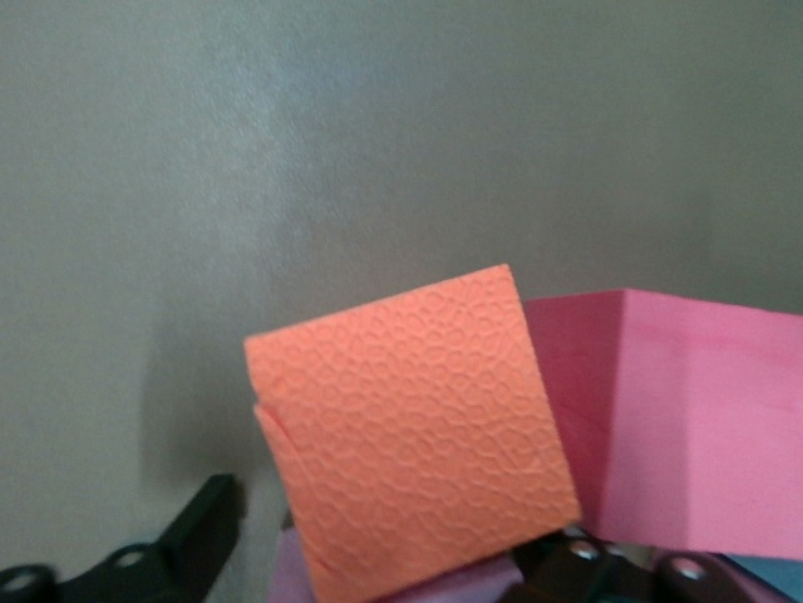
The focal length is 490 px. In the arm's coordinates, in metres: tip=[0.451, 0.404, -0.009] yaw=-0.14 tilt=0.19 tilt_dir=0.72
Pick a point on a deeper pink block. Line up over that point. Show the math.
Deeper pink block: pixel (675, 392)
Spot straight below the gripper: (372, 480)
Gap right in the picture ≈ 0.067 m
Gap up in the picture ≈ 0.036 m
Picture right, in the arm's axes = (cos(yaw), sin(yaw)) = (cos(-0.14), sin(-0.14)) = (0.990, -0.140)
Picture up, in the arm's axes = (-sin(yaw), cos(yaw)) = (0.140, 0.990)
Move = gap right * picture right + gap up * picture up = 0.067 * (0.990, -0.140) + 0.036 * (0.140, 0.990) = (0.071, 0.026) m
New position = tip + move = (0.451, 0.404) + (0.071, 0.026) = (0.522, 0.430) m
Distance to move = sqrt(0.071^2 + 0.026^2) = 0.076 m
Lined up before moving (within 0.02 m)? 0.076 >= 0.02, so no
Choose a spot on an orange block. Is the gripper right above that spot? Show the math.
Orange block: pixel (405, 415)
Spot straight below the gripper: (372, 480)
Gap right in the picture ≈ 0.003 m
Gap up in the picture ≈ 0.035 m
Picture right, in the arm's axes = (cos(yaw), sin(yaw)) = (cos(-0.14), sin(-0.14)) = (0.990, -0.140)
Picture up, in the arm's axes = (-sin(yaw), cos(yaw)) = (0.140, 0.990)
Move = gap right * picture right + gap up * picture up = 0.003 * (0.990, -0.140) + 0.035 * (0.140, 0.990) = (0.008, 0.034) m
New position = tip + move = (0.451, 0.404) + (0.008, 0.034) = (0.459, 0.438) m
Distance to move = sqrt(0.008^2 + 0.034^2) = 0.035 m
Lined up (within 0.02 m)? 0.035 >= 0.02, so no
